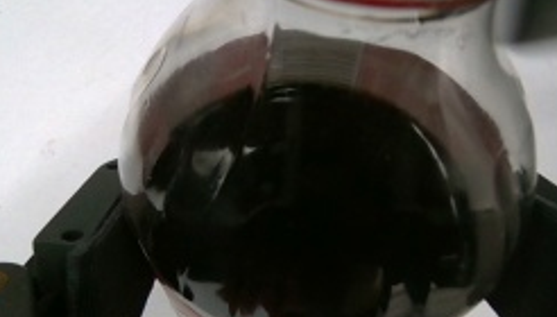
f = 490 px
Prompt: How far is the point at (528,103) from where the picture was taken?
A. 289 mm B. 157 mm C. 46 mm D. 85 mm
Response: A

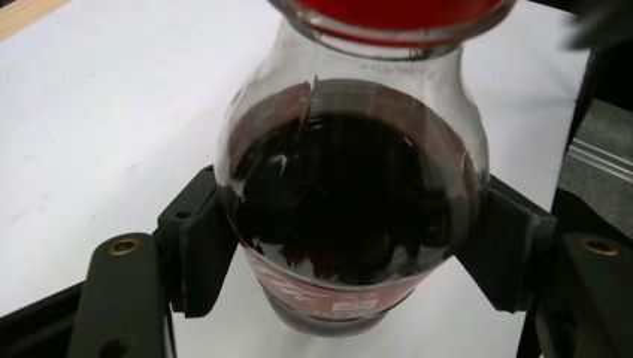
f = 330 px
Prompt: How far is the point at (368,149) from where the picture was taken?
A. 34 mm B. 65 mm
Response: B

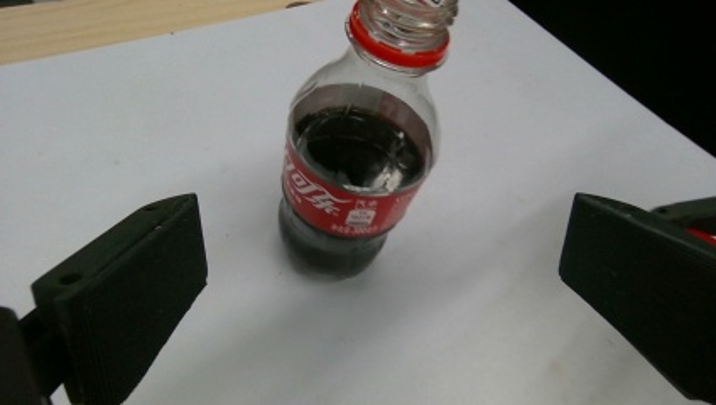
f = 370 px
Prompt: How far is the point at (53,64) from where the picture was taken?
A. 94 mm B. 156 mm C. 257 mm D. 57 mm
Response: C

